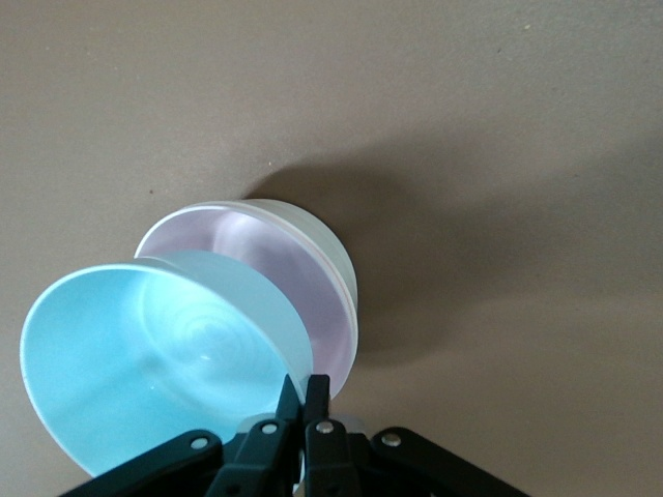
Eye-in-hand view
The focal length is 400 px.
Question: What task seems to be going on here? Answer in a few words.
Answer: Picking up or stacking cups

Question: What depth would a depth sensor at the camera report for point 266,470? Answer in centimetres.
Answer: Point 266,470 appears at a camera distance of 9.2 centimeters.

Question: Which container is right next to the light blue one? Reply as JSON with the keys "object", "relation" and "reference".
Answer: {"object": "whitish container", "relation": "next to", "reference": "light blue container"}

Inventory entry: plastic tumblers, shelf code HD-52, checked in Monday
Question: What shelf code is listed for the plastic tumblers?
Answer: HD-52

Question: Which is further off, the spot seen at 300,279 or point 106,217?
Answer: From the camera's viewpoint, the farther of the spot seen at 300,279 and point 106,217 is point 106,217.

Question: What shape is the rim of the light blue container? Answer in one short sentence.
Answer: The rim is round.

